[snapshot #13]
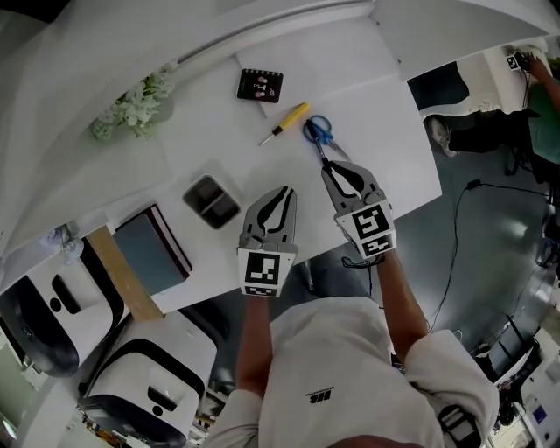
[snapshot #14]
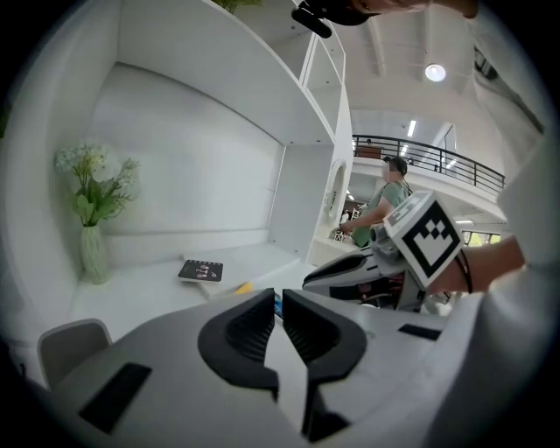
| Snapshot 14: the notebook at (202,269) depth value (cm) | 29.3 |
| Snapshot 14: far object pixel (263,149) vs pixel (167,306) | pixel (263,149) |
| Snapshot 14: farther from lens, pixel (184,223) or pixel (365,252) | pixel (184,223) |
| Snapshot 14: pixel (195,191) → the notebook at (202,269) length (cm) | 23.1 |
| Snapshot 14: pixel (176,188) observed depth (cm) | 30.8 |
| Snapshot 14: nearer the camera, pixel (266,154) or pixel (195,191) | pixel (195,191) |
